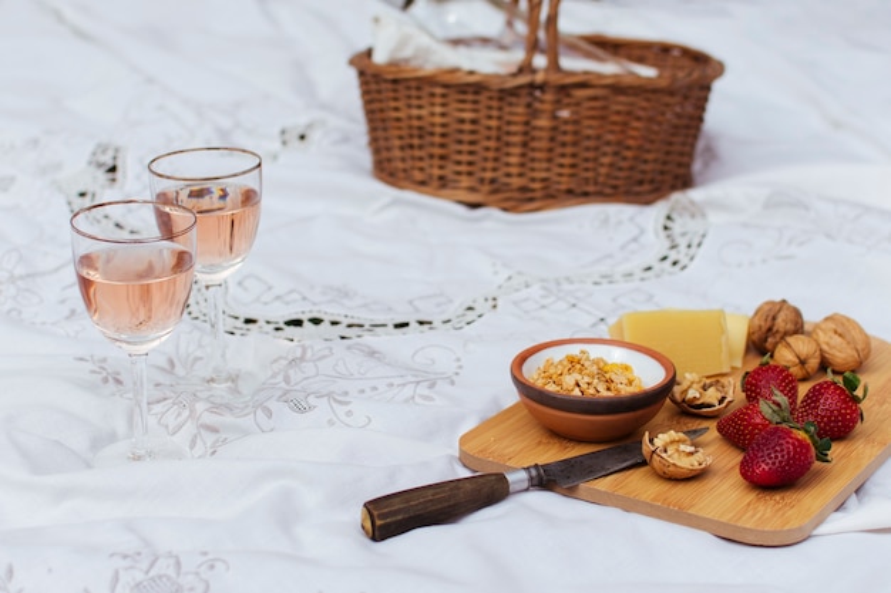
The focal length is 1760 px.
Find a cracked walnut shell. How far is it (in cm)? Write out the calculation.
Pixel: (673, 455)
Edges: (641, 444), (710, 464)
Span in the image = sqrt((710 - 641)^2 + (464 - 444)^2) = 72 px
Physical span: about 4.1 cm
Distance = focal length * physical span / span in the image = 1760 * 4.1 / 72 = 100.2 cm
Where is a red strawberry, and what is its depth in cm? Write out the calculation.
Pixel: (783, 455)
Edges: (740, 472), (829, 440)
Span in the image = sqrt((829 - 740)^2 + (472 - 440)^2) = 95 px
Physical span: about 5.2 cm
Distance = focal length * physical span / span in the image = 1760 * 5.2 / 95 = 96.3 cm
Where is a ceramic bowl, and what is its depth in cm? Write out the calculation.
Pixel: (594, 408)
Edges: (517, 390), (671, 390)
Span in the image = 671 - 517 = 154 px
Physical span: about 9.1 cm
Distance = focal length * physical span / span in the image = 1760 * 9.1 / 154 = 104.0 cm
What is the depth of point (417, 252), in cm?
146.4
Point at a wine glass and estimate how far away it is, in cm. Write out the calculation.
Pixel: (134, 290)
Edges: (131, 199), (143, 458)
Span in the image = sqrt((143 - 131)^2 + (458 - 199)^2) = 259 px
Physical span: about 14.3 cm
Distance = focal length * physical span / span in the image = 1760 * 14.3 / 259 = 97.2 cm
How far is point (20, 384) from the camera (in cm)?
111.1
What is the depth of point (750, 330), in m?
1.192
